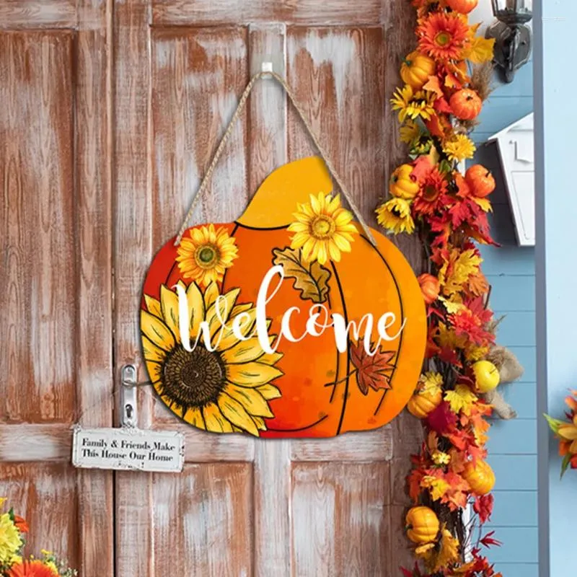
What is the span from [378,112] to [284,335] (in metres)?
0.68

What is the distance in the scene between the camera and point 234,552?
94.3 inches

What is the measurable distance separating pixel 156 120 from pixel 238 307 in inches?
22.8

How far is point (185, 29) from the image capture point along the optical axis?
2.41 metres

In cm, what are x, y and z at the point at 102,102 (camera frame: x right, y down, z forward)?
(-53, -53, 242)

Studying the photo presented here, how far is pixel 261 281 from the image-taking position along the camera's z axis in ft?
7.82

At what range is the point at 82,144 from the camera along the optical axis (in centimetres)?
242

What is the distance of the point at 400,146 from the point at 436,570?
1.15 meters

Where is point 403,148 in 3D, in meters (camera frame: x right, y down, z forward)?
(0.32, -0.39, 2.39)

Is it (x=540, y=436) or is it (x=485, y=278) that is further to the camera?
(x=485, y=278)

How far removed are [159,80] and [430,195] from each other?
0.83 m

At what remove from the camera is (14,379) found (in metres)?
2.43

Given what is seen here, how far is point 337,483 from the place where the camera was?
2.38m

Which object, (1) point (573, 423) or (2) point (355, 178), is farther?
(2) point (355, 178)

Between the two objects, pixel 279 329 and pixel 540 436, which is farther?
pixel 279 329

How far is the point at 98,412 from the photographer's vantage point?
2.41 metres

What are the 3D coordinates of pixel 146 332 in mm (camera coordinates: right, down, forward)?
(-399, 125, 2404)

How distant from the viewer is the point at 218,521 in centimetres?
240

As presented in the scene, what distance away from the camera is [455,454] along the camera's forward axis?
2.24 m

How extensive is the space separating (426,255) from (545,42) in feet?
2.24

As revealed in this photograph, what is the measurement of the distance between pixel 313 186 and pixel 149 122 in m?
0.50
